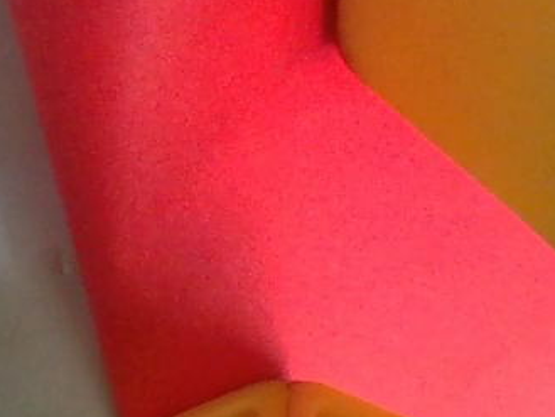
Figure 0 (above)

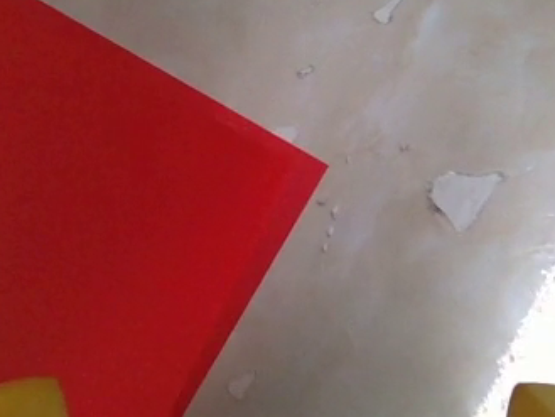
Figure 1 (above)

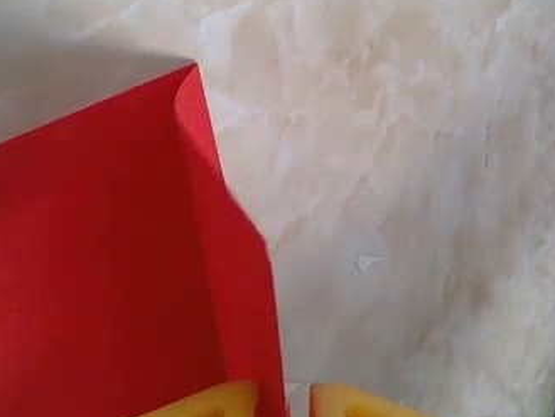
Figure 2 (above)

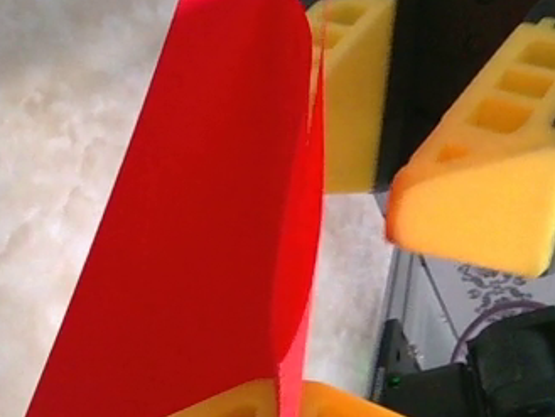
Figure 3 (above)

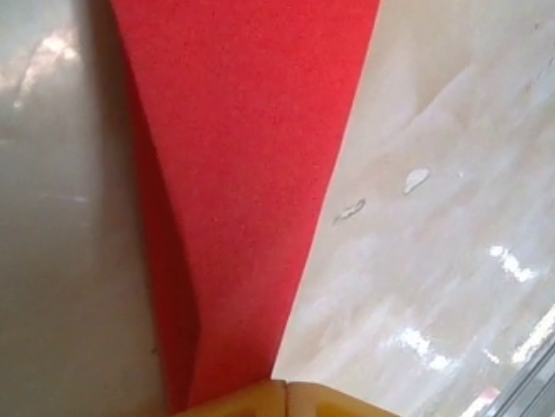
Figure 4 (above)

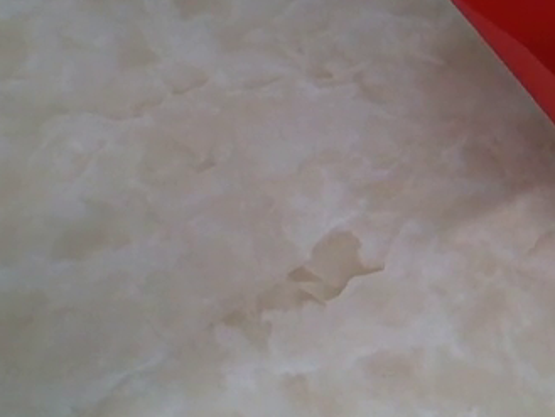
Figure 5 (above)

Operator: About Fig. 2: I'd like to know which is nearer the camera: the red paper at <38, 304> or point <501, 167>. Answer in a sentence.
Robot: Between point <501, 167> and the red paper at <38, 304>, the nearer to the camera turns out to be the red paper at <38, 304>.
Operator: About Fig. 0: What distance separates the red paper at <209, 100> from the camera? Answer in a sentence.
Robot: Along the camera's viewing axis, the red paper at <209, 100> is 6.8 centimetres out.
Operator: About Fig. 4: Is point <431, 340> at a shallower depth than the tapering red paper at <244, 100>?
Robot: no
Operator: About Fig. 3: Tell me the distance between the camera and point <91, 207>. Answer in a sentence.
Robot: The photo places point <91, 207> at a depth of 28.3 centimetres.
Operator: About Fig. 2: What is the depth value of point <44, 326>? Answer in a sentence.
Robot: From the look of it, point <44, 326> is 12.6 centimetres from the camera.
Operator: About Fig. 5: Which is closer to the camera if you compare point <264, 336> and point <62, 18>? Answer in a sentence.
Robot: Depth-wise, of point <264, 336> and point <62, 18>, the nearer is point <264, 336>.
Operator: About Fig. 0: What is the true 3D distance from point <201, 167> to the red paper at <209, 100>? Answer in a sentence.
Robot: In the real scene, point <201, 167> and the red paper at <209, 100> are separated by 0.7 centimetres, point to point.
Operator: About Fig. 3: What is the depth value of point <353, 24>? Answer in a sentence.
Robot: Point <353, 24> sits 16.7 centimetres from the camera.
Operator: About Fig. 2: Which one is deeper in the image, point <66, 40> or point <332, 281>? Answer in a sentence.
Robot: Checking point <332, 281> against point <66, 40>, the farther from the camera turns out to be point <332, 281>.
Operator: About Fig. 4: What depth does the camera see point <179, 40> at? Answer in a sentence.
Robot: The scene depth at point <179, 40> is 6.0 centimetres.
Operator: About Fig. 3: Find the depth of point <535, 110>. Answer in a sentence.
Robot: The distance from the camera to point <535, 110> comes out to 13.1 centimetres.
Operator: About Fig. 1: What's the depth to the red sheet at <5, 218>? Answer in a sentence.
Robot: The estimated depth of the red sheet at <5, 218> from the camera is 11.5 centimetres.
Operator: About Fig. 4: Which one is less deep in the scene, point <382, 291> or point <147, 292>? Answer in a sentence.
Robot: Out of point <382, 291> and point <147, 292>, closest to the camera is point <147, 292>.
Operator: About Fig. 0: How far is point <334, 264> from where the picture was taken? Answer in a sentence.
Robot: Point <334, 264> lies at roughly 9.2 centimetres from the camera.
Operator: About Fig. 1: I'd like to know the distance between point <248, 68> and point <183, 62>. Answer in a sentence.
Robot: Measured in 3D, the distance from point <248, 68> to point <183, 62> is 1.5 centimetres.
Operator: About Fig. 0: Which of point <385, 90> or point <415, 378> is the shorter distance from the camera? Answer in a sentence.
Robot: Measured from the camera, the closer of point <385, 90> and point <415, 378> is point <385, 90>.
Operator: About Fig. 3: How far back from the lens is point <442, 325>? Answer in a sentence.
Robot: Relative to the camera, point <442, 325> sits at a depth of 79.4 centimetres.
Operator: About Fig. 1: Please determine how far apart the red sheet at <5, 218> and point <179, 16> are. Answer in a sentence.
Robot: The actual distance between the red sheet at <5, 218> and point <179, 16> is close to 6.6 centimetres.
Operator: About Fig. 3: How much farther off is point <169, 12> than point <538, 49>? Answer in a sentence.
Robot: Subtracting the depth of point <538, 49> from that of point <169, 12> gives 26.3 centimetres.
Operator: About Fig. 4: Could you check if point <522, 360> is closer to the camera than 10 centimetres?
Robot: no
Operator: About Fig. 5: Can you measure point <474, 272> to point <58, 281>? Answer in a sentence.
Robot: Point <474, 272> and point <58, 281> are 19.3 centimetres apart.
